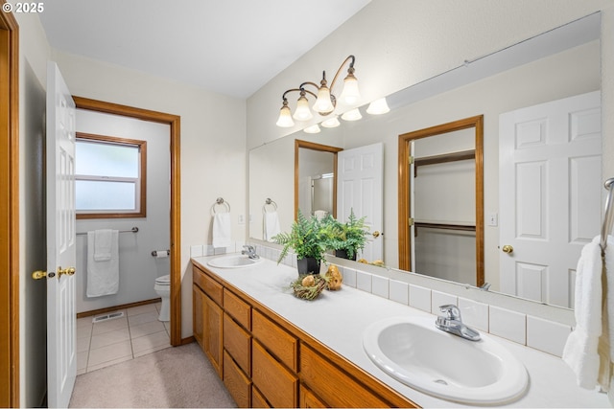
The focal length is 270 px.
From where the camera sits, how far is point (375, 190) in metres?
1.54

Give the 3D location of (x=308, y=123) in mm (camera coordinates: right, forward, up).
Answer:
(11, 1992, 602)

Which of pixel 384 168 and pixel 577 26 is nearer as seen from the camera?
pixel 577 26

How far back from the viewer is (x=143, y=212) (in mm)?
3367

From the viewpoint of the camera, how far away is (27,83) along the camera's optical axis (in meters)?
1.35

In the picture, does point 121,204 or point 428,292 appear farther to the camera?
point 121,204

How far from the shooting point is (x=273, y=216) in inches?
95.3

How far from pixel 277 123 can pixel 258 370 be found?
1614 millimetres

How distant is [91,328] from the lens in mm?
2742

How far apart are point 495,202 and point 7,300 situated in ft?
6.62

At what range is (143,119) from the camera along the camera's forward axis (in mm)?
2326

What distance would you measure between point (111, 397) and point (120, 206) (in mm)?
2205

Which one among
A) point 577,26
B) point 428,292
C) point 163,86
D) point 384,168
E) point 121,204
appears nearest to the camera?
point 577,26

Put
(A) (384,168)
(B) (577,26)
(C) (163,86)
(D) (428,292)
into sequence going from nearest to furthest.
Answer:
(B) (577,26) < (D) (428,292) < (A) (384,168) < (C) (163,86)

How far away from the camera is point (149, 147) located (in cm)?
339

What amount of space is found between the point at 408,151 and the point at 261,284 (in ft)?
3.72

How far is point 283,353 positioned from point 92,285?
296 cm

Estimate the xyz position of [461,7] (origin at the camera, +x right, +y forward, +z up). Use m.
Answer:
(0.64, 1.12, 0.82)

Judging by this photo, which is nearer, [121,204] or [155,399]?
[155,399]

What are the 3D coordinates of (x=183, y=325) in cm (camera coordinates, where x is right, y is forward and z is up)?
(-111, 244, -109)

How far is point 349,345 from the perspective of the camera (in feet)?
3.05

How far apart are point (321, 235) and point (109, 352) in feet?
7.12

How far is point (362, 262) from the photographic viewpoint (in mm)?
1579
